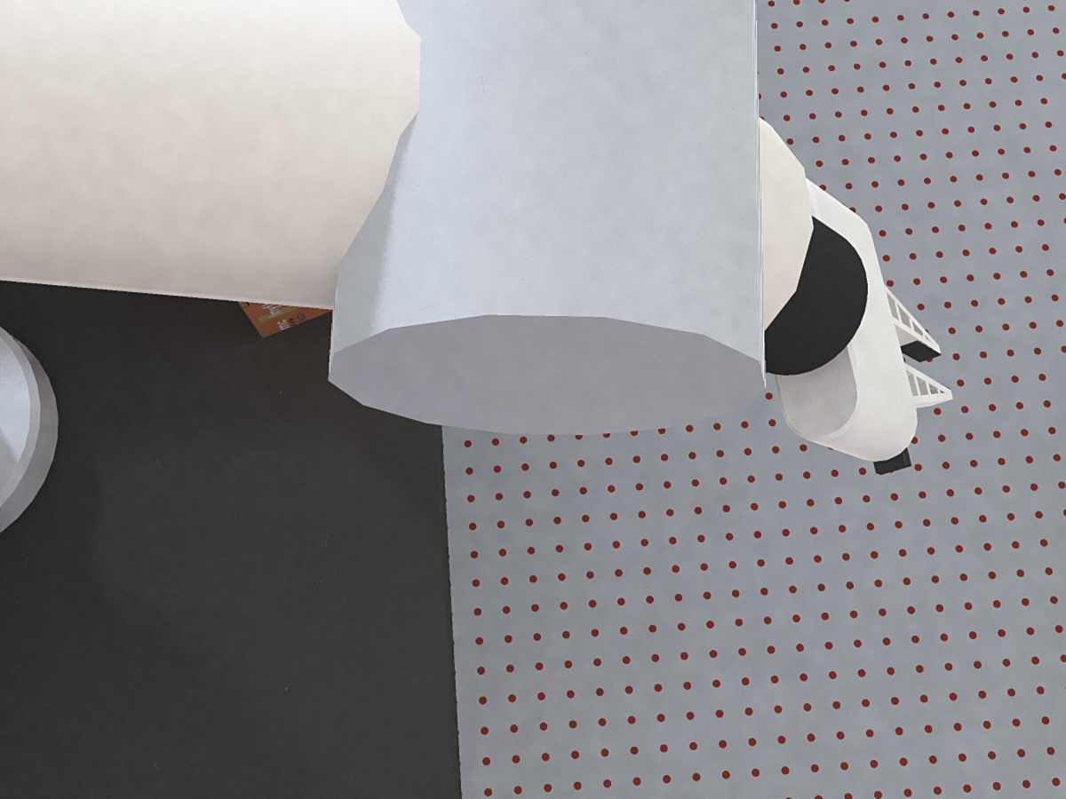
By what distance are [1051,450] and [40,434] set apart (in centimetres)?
132.8

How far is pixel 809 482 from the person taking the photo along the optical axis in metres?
1.623

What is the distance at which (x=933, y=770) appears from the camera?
1531 millimetres

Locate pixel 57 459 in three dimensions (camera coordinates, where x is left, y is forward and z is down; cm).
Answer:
(27.2, 72.3, 3.4)

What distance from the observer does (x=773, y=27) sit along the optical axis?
1.793 meters

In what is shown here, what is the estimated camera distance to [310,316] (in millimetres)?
740

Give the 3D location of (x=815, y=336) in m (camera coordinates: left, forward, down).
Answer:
(-0.093, 0.415, -0.021)

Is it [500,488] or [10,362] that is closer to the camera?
[10,362]

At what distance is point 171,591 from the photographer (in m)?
0.703

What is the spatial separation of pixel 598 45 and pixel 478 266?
5.8 centimetres

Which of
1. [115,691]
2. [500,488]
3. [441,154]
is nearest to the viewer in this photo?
[441,154]

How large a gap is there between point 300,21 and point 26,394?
47.2cm

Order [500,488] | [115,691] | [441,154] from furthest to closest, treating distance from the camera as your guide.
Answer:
[500,488]
[115,691]
[441,154]

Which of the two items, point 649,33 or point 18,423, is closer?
point 649,33

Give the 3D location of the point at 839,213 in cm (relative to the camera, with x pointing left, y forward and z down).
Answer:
(-11.3, 46.9, -6.9)

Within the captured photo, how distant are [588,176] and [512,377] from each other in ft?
0.197

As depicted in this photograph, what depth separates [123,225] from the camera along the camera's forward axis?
294mm

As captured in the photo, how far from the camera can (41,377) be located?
28.20 inches

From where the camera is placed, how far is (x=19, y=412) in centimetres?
69.4

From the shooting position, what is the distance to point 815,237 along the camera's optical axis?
401 mm

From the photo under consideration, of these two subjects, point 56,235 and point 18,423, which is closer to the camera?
point 56,235

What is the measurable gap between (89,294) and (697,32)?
546 millimetres

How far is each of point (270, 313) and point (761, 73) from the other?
123.1 centimetres
